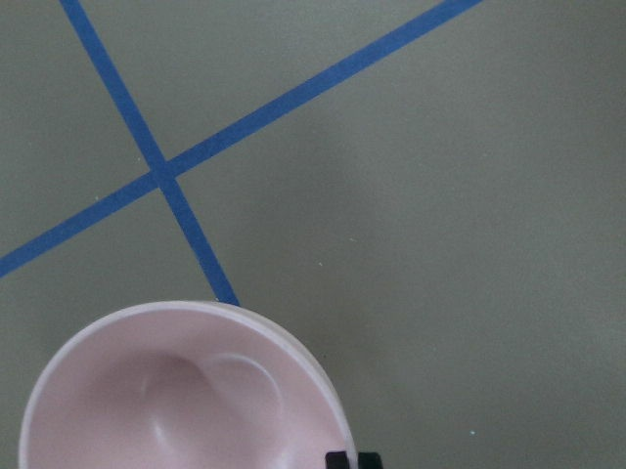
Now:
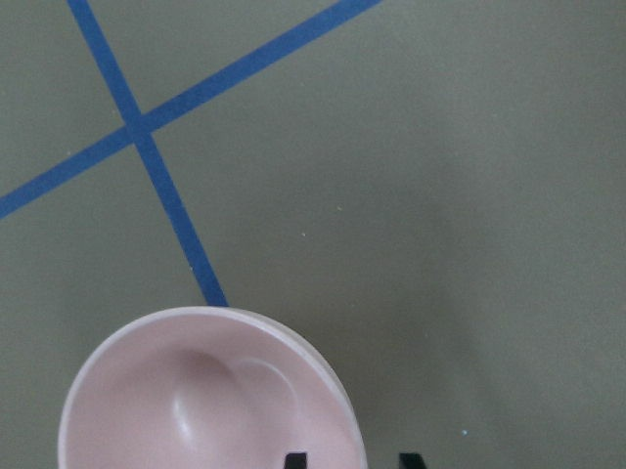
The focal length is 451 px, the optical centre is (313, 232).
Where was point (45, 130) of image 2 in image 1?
[73, 177]
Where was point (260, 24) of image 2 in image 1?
[273, 79]
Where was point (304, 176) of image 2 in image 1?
[319, 212]
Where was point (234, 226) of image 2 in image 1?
[256, 259]
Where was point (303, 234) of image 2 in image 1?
[320, 263]
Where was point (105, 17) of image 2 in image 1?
[128, 73]
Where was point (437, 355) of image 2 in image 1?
[444, 366]
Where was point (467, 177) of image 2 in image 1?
[461, 208]
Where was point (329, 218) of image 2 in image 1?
[342, 249]
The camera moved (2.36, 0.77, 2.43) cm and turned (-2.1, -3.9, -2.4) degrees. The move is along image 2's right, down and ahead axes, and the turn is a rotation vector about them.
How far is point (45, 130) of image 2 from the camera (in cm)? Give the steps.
In image 1: (73, 177)
Lens distortion: small
Without the rotation = (73, 177) rotated by (2.1, 3.9, 2.4) degrees = (113, 153)
Shift in x = 113 - 45 = 68 px
Pixels from centre = 113 - 313 = -200 px
Depth = (focal length × move right - pixels from centre × move ahead) / shift = (451 × 2.36 - (-200) × 2.43) / 68 = (1064.36 - (-486)) / 68 = 1550.36 / 68 = 22.8 cm
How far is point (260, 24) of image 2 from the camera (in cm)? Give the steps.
In image 1: (273, 79)
Lens distortion: small
Without the rotation = (273, 79) rotated by (2.1, 3.9, 2.4) degrees = (310, 60)
Shift in x = 310 - 260 = 50 px
Pixels from centre = 310 - 313 = -3 px
Depth = (focal length × move right - pixels from centre × move ahead) / shift = (451 × 2.36 - (-3) × 2.43) / 50 = (1064.36 - (-7.29)) / 50 = 1071.65 / 50 = 21.4 cm
